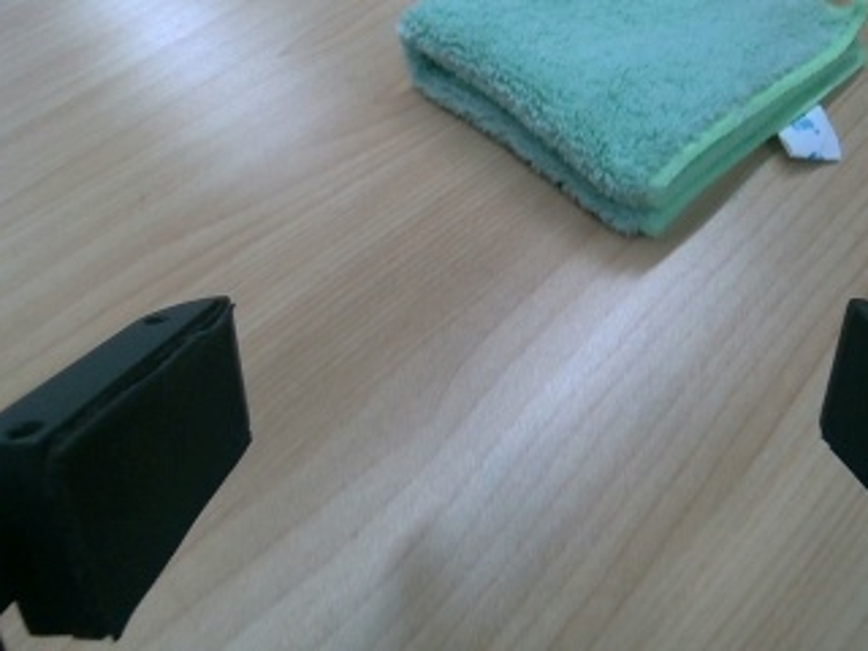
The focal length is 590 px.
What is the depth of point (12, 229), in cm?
20.9
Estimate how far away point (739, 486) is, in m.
0.147
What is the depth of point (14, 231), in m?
0.208
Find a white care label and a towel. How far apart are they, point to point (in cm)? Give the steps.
White care label: pixel (809, 139), depth ≈ 19.3 cm
Towel: pixel (633, 90), depth ≈ 18.4 cm
Offset across the image ≈ 6.2 cm
Depth offset = 19.3 - 18.4 = 0.9 cm
Total distance = √(offset across the image² + depth offset²) = √(6.2² + 0.9²) = 6.3 cm
